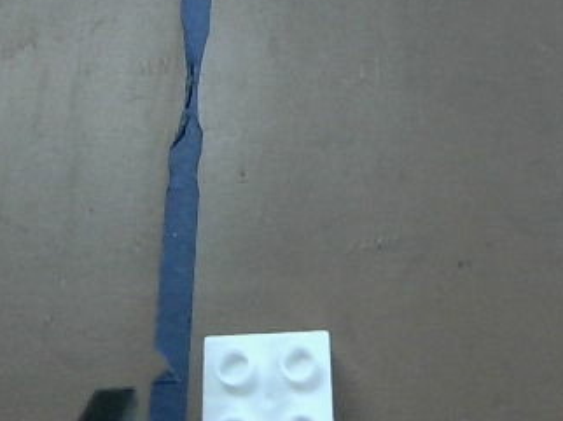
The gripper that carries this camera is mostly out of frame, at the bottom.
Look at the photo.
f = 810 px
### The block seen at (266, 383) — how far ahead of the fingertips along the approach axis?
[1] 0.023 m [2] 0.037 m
[2]

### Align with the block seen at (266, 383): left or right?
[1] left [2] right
[1]

